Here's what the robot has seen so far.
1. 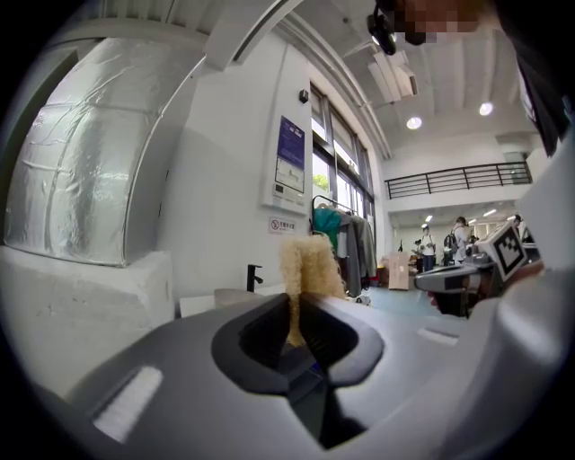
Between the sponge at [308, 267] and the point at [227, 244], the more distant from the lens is the point at [227, 244].
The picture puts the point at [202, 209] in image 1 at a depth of 61.3cm.
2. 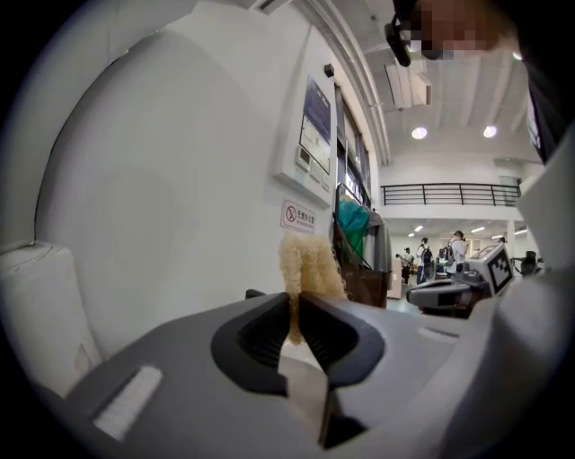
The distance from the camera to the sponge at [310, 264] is 11.7cm.
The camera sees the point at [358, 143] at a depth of 333.0cm.
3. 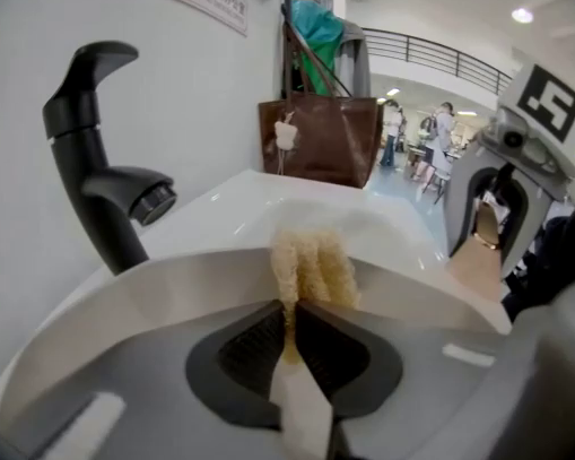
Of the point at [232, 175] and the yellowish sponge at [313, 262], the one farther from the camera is the point at [232, 175].
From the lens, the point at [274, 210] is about 29.7cm away.
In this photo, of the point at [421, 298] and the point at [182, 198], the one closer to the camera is the point at [421, 298].
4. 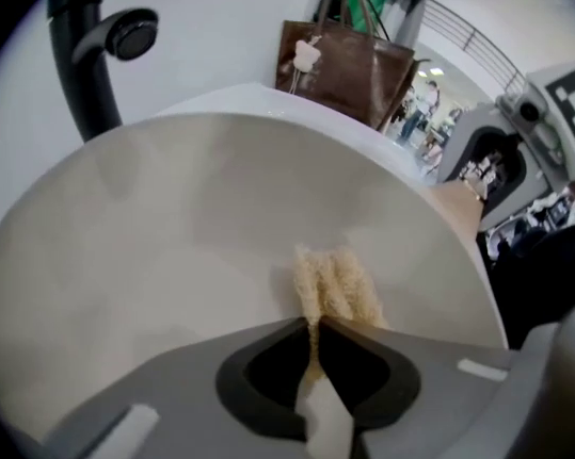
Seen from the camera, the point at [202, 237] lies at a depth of 12.2cm.
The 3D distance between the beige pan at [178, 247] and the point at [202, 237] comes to 2.1cm.
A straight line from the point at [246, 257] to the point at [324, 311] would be 7.1cm long.
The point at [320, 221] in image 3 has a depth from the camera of 30.0cm.
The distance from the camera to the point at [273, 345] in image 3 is 9.5cm.
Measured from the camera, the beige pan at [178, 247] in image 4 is 11.7cm away.
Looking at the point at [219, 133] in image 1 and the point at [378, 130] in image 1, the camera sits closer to the point at [219, 133] in image 1.
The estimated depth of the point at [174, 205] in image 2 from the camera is 24.2cm.
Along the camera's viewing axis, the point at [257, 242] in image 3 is 24.9cm out.
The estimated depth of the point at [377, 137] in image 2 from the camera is 354.9cm.
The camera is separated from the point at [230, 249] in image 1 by 70.9cm.
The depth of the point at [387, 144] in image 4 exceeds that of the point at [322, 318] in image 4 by 17.8cm.
